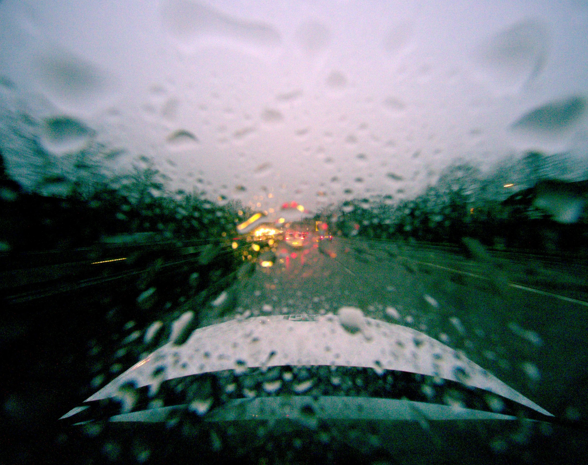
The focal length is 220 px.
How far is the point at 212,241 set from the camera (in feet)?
28.0

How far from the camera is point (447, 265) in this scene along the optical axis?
365 inches

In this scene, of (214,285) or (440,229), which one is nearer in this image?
(214,285)

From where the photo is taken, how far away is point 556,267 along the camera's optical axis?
8.48 metres

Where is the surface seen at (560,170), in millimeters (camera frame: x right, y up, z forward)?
(21236, 4878, 17810)

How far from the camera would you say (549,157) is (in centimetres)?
1847

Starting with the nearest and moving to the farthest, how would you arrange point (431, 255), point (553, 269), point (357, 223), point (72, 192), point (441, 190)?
point (553, 269) → point (431, 255) → point (72, 192) → point (441, 190) → point (357, 223)

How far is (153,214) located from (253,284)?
32113 millimetres

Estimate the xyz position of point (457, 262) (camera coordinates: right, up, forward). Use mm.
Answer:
(7300, -1418, 10065)

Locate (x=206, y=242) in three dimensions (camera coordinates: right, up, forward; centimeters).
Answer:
(-338, -40, 808)

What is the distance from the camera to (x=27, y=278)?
273 centimetres

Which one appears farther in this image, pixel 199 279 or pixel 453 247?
pixel 453 247

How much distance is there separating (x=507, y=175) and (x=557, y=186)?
3735 millimetres

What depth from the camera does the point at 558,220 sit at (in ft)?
58.6

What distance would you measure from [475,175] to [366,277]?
30.8 meters

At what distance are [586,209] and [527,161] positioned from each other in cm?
616

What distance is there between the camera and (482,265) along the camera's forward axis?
934 cm

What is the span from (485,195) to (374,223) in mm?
30853

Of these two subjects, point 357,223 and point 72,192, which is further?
point 357,223

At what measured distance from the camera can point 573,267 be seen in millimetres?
8309

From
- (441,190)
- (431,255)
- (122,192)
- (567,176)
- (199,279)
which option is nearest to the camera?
(199,279)

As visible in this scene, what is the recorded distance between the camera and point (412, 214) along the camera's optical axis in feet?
119

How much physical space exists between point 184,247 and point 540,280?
34.7ft
